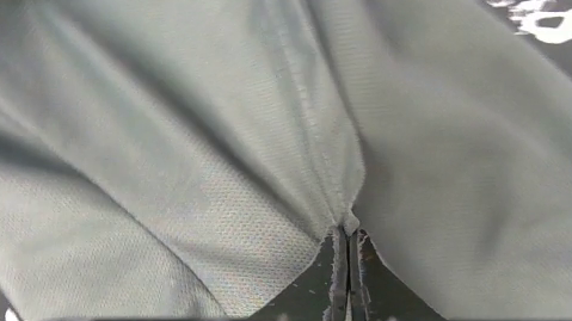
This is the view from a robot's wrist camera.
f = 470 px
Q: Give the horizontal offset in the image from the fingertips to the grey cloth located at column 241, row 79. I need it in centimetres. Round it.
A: left 4 centimetres
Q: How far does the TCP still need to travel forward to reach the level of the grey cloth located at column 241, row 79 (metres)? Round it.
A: ~0.05 metres
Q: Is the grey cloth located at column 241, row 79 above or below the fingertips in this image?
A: above
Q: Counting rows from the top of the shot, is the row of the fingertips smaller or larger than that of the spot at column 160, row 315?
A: smaller
